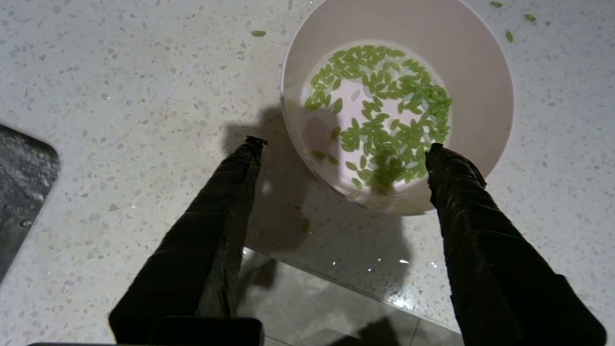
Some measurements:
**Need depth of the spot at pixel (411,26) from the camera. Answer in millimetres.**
199 millimetres

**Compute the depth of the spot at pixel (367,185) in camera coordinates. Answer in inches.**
7.9 inches

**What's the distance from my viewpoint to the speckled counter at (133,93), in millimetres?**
191 millimetres

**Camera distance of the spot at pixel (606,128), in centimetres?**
23.1 centimetres

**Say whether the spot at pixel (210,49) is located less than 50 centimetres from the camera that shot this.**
yes

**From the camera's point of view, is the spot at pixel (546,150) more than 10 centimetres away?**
yes

